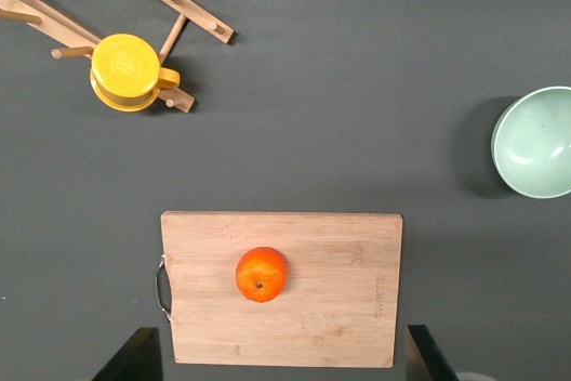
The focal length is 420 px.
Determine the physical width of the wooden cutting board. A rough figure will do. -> It's about 32 cm across.
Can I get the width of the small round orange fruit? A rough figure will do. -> About 6 cm.
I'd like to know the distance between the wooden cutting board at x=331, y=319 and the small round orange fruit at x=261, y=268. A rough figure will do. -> Best guess: 15 cm.
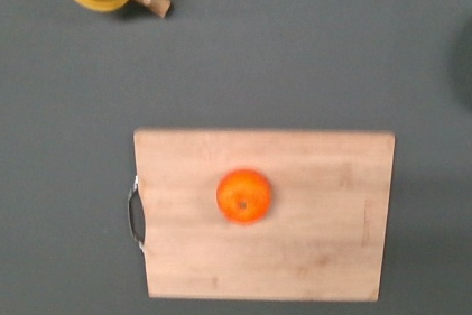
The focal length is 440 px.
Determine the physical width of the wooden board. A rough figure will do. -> It's about 32 cm across.
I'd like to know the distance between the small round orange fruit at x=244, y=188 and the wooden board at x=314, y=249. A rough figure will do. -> Best guess: 15 cm.
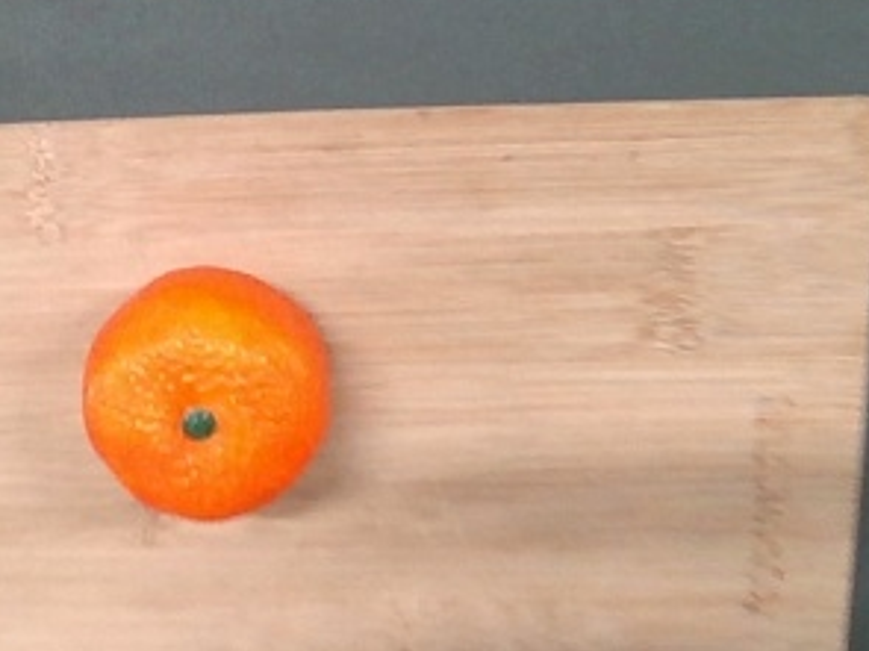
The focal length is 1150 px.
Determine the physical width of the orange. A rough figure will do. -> It's about 6 cm across.
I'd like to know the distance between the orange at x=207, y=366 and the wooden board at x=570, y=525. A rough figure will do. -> Best guess: 13 cm.
